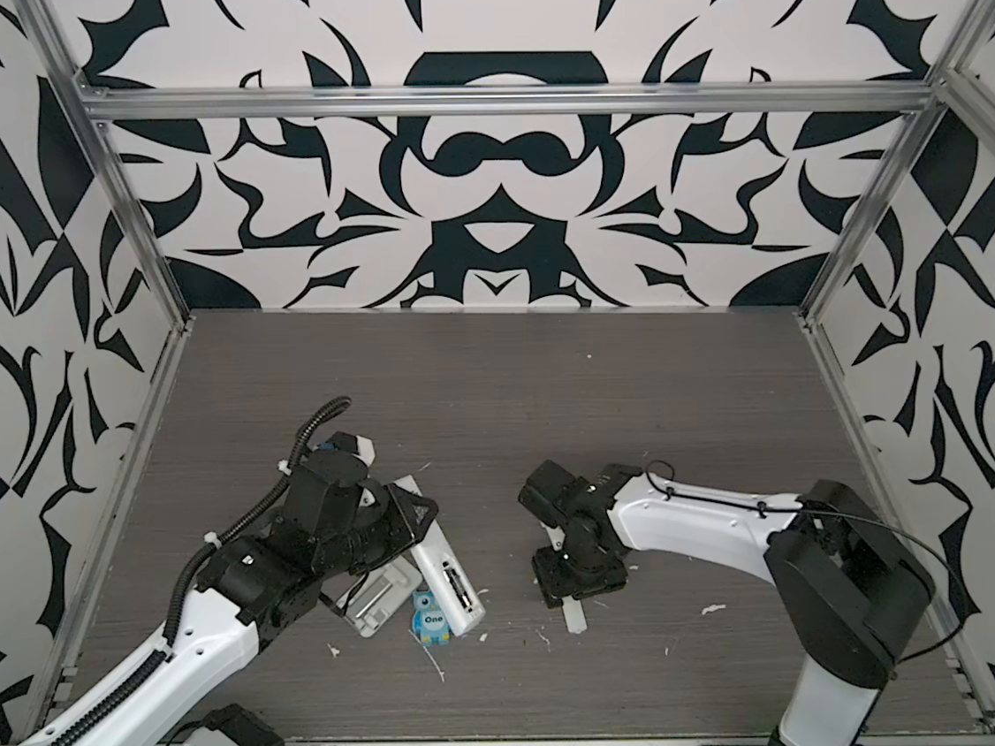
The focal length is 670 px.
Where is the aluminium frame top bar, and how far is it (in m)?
(92, 100), 0.936 m
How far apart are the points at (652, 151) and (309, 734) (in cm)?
93.6
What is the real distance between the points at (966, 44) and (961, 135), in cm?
12.5
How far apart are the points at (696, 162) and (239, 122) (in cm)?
70.4
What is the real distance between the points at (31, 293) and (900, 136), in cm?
124.0
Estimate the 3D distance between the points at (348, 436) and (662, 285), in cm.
73.7
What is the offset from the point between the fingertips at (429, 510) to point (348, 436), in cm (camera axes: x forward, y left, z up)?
-4.0, 8.7, 9.0
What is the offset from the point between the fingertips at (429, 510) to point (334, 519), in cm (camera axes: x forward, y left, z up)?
-18.7, 7.3, 2.8
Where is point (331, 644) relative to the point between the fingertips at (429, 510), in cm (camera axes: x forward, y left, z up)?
6.9, 12.8, -18.5
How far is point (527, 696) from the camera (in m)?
0.820
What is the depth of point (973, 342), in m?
0.885
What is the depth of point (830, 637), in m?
0.489
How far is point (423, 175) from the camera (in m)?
1.062
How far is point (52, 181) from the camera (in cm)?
89.5
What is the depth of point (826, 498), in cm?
51.6
